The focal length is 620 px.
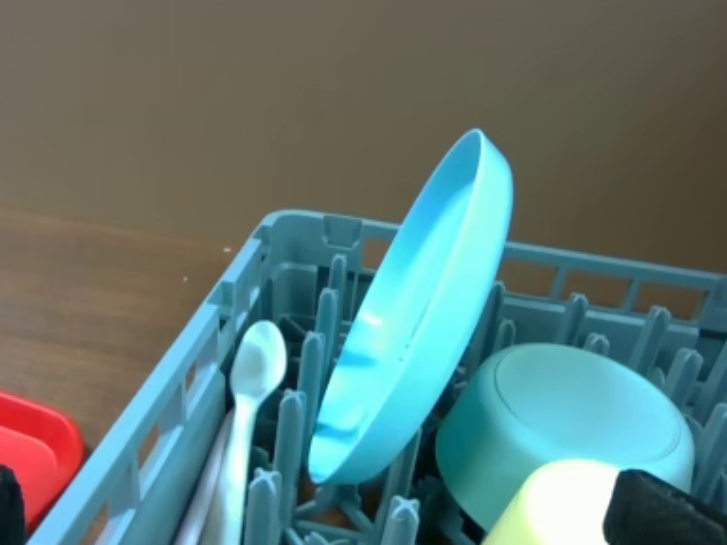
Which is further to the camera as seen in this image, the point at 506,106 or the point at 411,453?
the point at 506,106

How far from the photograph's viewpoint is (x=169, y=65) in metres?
0.575

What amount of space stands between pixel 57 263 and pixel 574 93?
49.4 centimetres

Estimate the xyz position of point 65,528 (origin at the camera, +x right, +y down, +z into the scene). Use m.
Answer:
(-0.093, 0.080, 0.184)

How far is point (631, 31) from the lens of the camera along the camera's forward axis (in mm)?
530

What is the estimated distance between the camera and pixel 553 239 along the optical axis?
612 mm

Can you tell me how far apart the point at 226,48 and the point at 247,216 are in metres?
0.166

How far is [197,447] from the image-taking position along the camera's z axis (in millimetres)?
308

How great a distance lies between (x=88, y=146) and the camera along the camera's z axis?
61.6 centimetres

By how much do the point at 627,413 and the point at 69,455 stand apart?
290mm

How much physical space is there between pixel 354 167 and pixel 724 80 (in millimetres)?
325

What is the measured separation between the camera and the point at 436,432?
1.082 feet

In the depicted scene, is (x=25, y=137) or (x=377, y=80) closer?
(x=377, y=80)

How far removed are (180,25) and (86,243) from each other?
23.2cm

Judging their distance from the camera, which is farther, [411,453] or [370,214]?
[370,214]

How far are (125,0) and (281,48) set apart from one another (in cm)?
15.3

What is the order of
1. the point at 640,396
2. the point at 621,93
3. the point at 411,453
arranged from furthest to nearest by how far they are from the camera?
the point at 621,93 → the point at 640,396 → the point at 411,453

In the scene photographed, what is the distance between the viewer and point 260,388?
13.48 inches

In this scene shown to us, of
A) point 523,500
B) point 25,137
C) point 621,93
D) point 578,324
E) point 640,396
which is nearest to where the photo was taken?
point 523,500

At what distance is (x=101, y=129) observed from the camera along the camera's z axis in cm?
60.7

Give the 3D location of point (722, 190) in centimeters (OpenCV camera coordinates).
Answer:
(32.3, -7.5, 57.9)

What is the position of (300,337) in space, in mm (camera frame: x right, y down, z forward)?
(-48, 49, 460)

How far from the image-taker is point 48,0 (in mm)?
560
